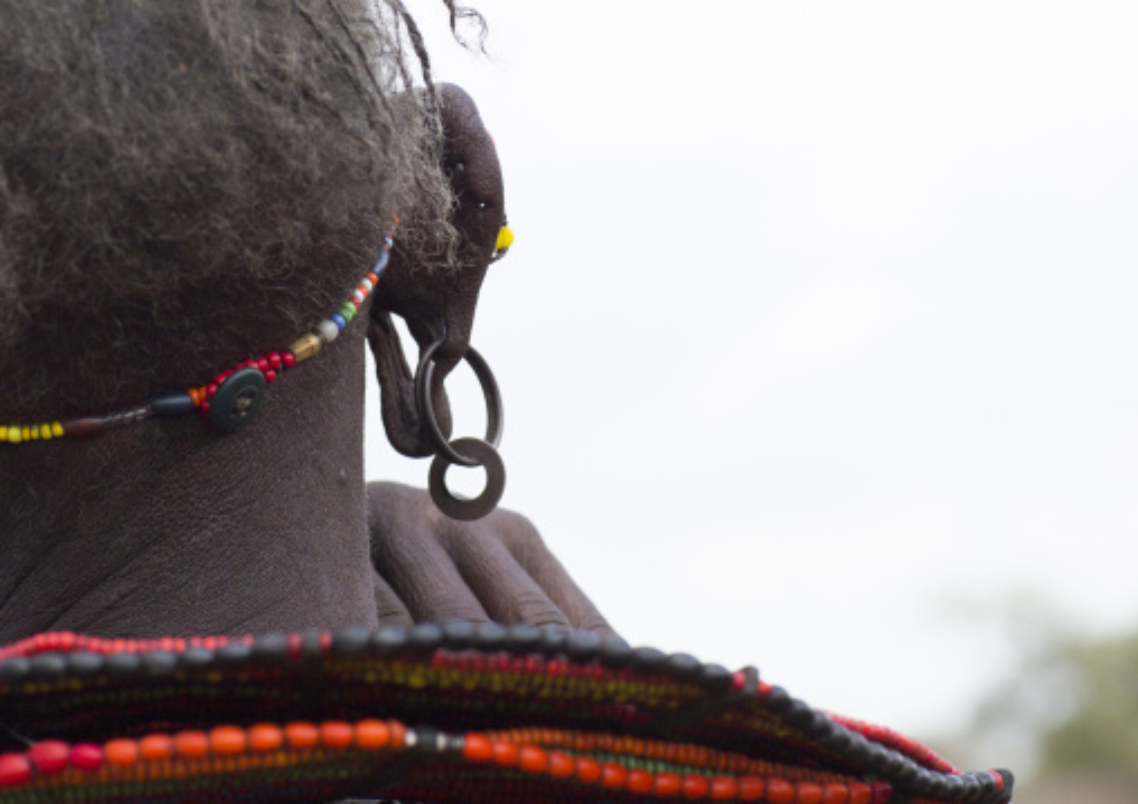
The z-distance from the camera to the surface at (352, 368) is 59.0 centimeters.
The camera is separated from the interlocking metal ring earring at (462, 446) by 62.8 centimeters.
The vector from the surface at (61, 198) to the interlocking metal ring earring at (462, 446) has a length of 14.4 centimeters.
From the viewpoint of this photo, the surface at (364, 119) is 54.9 centimeters away.
The surface at (61, 198) is at a depth of 51.5 centimeters.
Straight-line distance, the surface at (3, 86) to the surface at (364, 119): 7.7 centimeters.
In this image, the depth of the surface at (3, 86) is roughly 51.2 centimeters.
